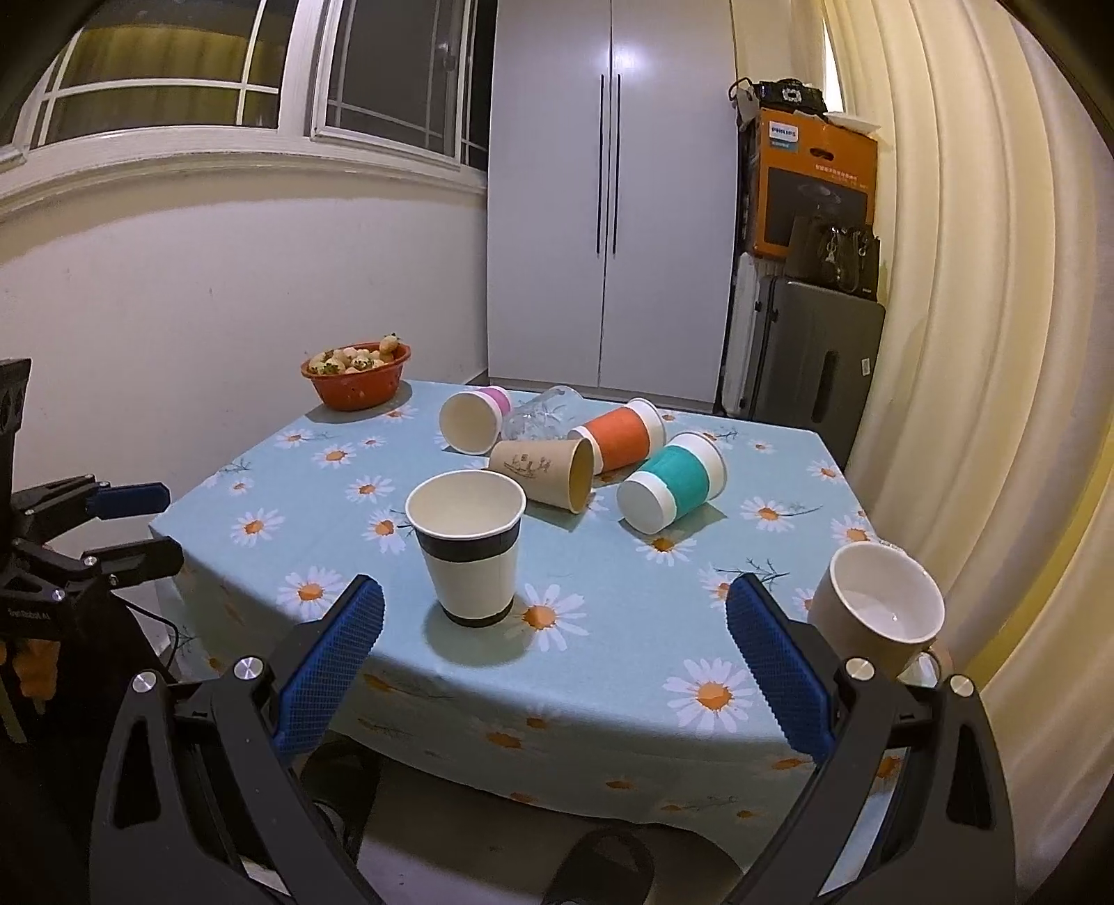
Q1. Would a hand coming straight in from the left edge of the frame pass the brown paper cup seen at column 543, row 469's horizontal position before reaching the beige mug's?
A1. yes

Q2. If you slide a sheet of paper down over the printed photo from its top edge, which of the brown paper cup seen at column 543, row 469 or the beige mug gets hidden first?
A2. the brown paper cup

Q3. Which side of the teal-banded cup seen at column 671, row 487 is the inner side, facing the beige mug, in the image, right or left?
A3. right

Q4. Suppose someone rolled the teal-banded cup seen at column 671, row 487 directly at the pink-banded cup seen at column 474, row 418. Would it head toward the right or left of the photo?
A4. left

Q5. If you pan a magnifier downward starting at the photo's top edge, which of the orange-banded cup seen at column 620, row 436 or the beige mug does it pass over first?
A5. the orange-banded cup

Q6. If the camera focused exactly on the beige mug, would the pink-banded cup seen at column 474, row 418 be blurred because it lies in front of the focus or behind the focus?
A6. behind the focus

